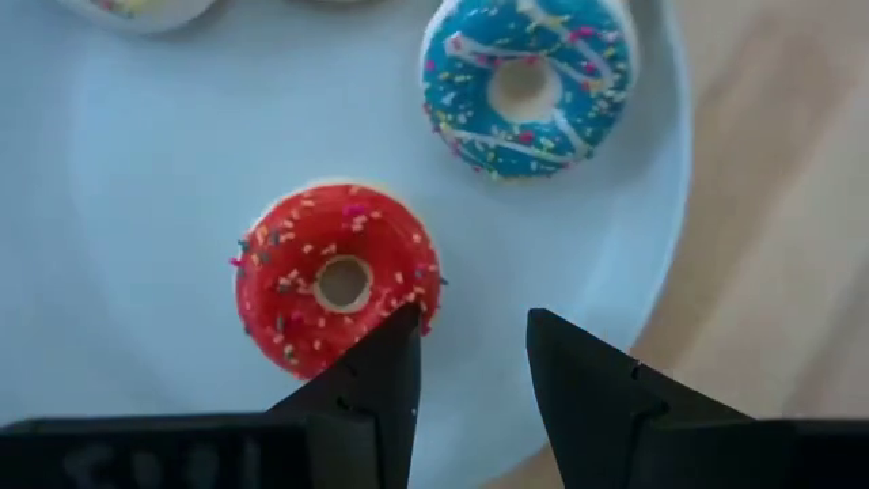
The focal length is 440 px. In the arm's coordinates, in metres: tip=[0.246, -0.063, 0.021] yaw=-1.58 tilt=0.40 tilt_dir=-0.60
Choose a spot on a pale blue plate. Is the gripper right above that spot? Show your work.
Pale blue plate: pixel (164, 204)
Where the gripper would land: (456, 312)
Error right in the image: about -0.078 m
Error up in the image: about 0.030 m
Image right, in the arm's axes = (cos(yaw), sin(yaw)) = (cos(-1.58), sin(-1.58)) = (-0.009, -1.000)
Image up, in the arm's axes = (-sin(yaw), cos(yaw)) = (1.000, -0.009)
Move = error right * image right + error up * image up = -0.078 * (-0.009, -1.000) + 0.030 * (1.000, -0.009) = (0.031, 0.078) m
Goal = tip + move = (0.246, -0.063) + (0.031, 0.078) = (0.277, 0.015) m
Length of the move = sqrt(0.031^2 + 0.078^2) = 0.084 m
Lined up (within 0.02 m)? 0.084 >= 0.02, so no
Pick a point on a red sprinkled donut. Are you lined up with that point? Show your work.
Red sprinkled donut: pixel (337, 276)
Where the gripper would land: (456, 312)
Error right in the image: about -0.034 m
Error up in the image: about 0.012 m
Image right, in the arm's axes = (cos(yaw), sin(yaw)) = (cos(-1.58), sin(-1.58)) = (-0.009, -1.000)
Image up, in the arm's axes = (-sin(yaw), cos(yaw)) = (1.000, -0.009)
Move = error right * image right + error up * image up = -0.034 * (-0.009, -1.000) + 0.012 * (1.000, -0.009) = (0.012, 0.034) m
Goal = tip + move = (0.246, -0.063) + (0.012, 0.034) = (0.258, -0.029) m
Length of the move = sqrt(0.012^2 + 0.034^2) = 0.036 m
Lined up (within 0.02 m)? 0.036 >= 0.02, so no
